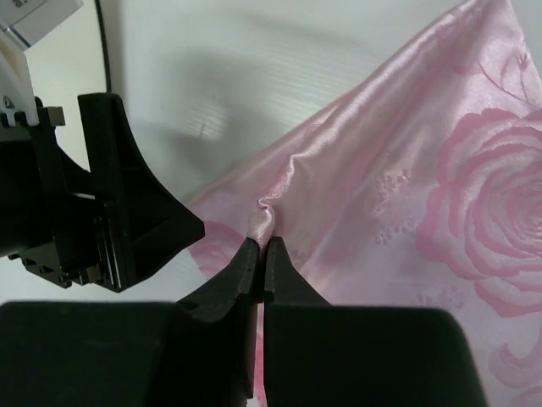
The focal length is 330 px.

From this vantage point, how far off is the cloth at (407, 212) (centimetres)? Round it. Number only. 24
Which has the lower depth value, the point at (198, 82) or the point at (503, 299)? point at (503, 299)
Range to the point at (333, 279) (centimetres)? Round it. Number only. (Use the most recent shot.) 26
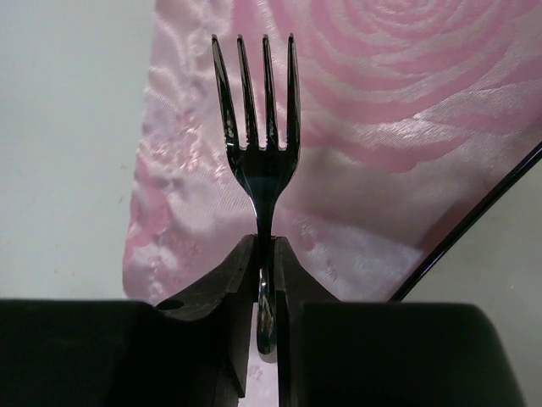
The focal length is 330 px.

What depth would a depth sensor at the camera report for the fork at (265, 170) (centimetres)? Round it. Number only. 12
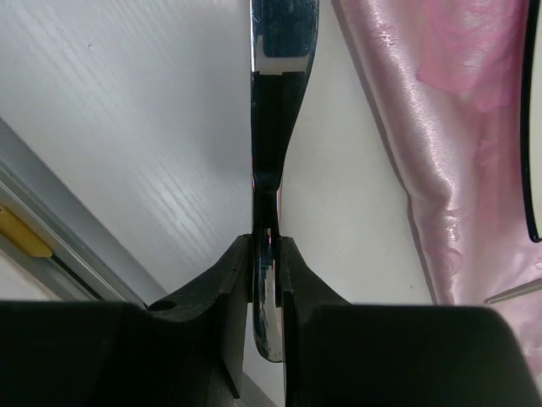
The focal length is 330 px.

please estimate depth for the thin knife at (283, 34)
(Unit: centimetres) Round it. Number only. 10
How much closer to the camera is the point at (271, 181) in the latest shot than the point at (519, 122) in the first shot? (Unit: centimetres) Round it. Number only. 9
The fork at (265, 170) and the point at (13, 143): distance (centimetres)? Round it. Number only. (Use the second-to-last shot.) 26
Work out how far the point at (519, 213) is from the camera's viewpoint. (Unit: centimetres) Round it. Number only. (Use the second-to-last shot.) 13
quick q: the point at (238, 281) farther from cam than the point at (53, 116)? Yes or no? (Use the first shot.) No.
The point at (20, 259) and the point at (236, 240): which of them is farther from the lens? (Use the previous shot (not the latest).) point at (20, 259)
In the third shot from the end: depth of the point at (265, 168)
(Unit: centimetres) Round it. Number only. 27
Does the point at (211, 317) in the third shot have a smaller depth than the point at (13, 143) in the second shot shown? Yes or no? Yes.
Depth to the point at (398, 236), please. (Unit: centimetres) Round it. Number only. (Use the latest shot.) 21
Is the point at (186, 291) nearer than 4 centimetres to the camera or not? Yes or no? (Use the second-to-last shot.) No.
